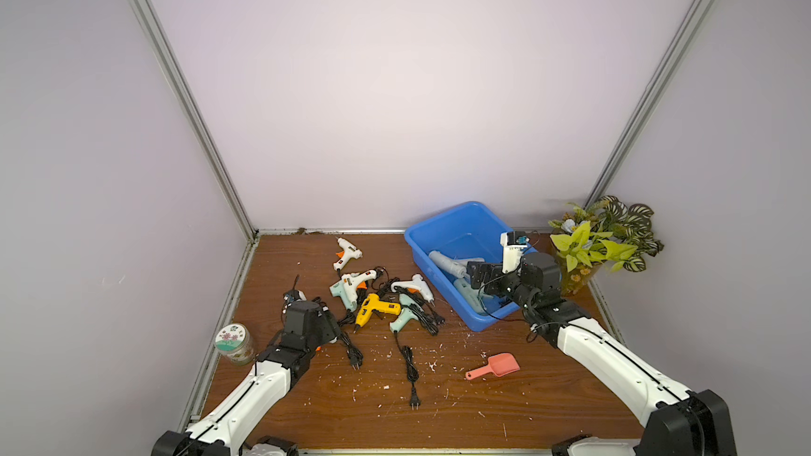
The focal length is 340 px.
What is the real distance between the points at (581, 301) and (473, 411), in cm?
50.8
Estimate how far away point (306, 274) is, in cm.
112.8
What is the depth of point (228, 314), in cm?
107.9
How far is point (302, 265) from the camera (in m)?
1.156
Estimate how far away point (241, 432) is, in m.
0.480
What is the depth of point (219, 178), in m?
1.059
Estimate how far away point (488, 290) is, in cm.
75.1
